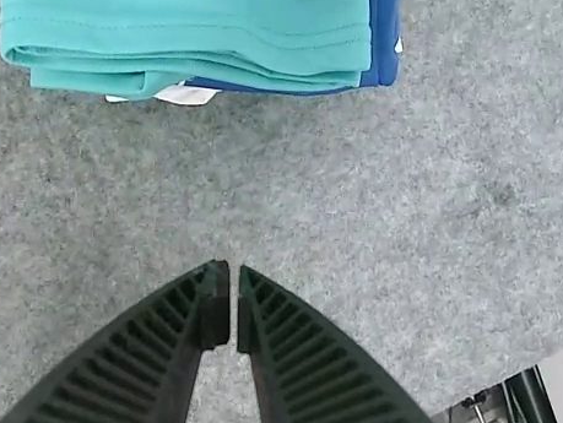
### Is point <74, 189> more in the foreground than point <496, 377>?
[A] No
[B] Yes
[B] Yes

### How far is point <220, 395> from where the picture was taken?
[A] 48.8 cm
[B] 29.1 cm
[B] 29.1 cm

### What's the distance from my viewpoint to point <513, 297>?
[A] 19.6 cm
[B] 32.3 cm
[B] 32.3 cm

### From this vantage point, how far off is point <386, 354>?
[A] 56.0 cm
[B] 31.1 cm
[B] 31.1 cm

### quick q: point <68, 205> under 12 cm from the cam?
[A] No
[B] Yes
[A] No

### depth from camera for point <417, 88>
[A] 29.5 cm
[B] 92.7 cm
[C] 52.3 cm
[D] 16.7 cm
[A] 29.5 cm

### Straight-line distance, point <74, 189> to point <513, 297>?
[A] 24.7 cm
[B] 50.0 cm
[A] 24.7 cm

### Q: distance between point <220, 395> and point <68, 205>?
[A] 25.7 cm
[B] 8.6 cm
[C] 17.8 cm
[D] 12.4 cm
[D] 12.4 cm

